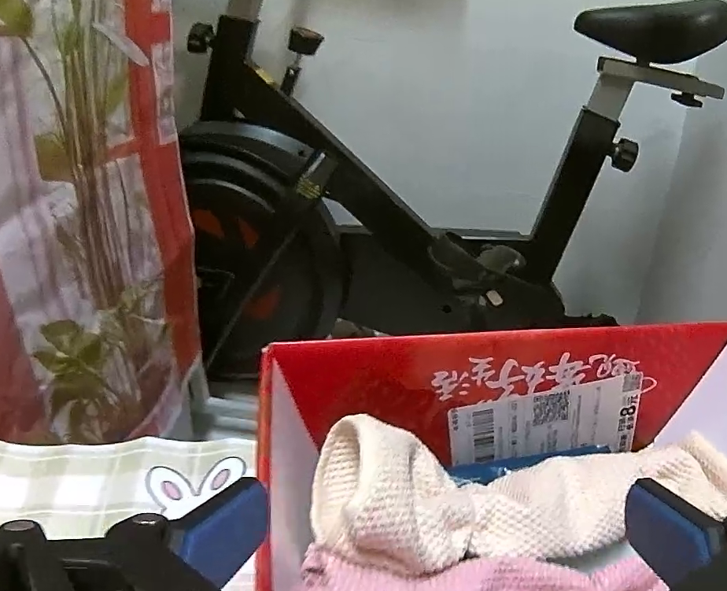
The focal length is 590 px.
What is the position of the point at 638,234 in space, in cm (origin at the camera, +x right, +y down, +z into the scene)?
(60.8, -14.7, 120.6)

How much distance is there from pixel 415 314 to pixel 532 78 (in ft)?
1.735

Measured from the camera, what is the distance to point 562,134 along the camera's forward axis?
1130 mm

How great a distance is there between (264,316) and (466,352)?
81.6 cm

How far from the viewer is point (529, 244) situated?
0.956 meters

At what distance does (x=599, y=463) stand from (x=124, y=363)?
65.8 cm

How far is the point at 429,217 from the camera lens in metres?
1.263

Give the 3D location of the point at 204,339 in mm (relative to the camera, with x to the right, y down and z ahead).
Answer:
(-314, 82, 1122)

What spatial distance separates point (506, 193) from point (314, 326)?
49.3cm

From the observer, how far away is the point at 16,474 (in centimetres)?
39.3

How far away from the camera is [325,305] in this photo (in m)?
1.082

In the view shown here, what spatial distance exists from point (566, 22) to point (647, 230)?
498mm

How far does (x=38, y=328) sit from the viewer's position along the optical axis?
1.941 feet

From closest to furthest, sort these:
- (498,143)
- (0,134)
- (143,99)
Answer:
(0,134) < (143,99) < (498,143)

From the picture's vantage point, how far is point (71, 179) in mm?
619

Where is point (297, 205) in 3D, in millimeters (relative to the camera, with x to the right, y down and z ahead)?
(-110, -149, 961)

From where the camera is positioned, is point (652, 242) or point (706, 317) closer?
point (706, 317)

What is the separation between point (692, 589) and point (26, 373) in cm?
66.3

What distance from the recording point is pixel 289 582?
211mm

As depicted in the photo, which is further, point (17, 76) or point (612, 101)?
point (612, 101)

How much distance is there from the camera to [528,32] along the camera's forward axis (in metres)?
1.045

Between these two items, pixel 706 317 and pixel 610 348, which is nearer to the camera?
pixel 610 348

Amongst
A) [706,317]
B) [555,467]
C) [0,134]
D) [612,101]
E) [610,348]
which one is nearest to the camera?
[555,467]
